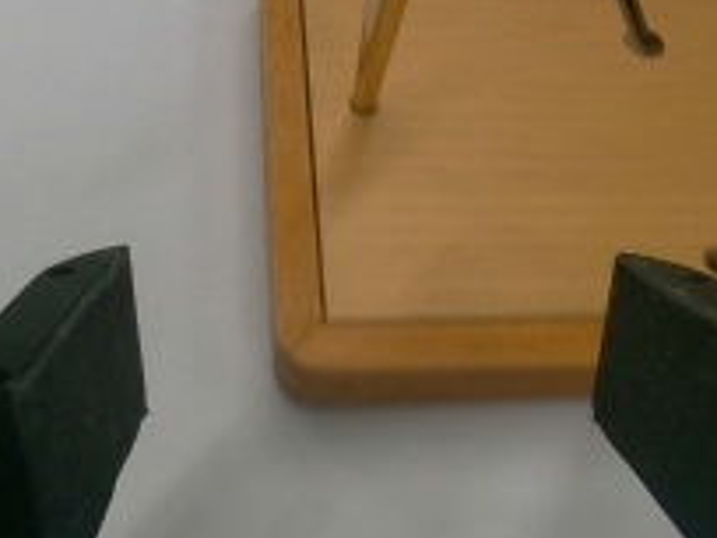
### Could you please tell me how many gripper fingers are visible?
Two gripper fingers are visible.

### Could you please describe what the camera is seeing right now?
The corner of a brown board with a raised, rounded border rests on a pale surface, and a thin yellowish rod stands up from it near the top. Part of a darker rod or hook shows at the upper right. Two dark gripper fingers reach in from the lower left and lower right.

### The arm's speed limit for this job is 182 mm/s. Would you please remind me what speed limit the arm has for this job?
The arm's speed limit for this job is 182 mm/s.

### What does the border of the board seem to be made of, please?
It seems to be made of wood.

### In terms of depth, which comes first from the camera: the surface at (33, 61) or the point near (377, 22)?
point near (377, 22)

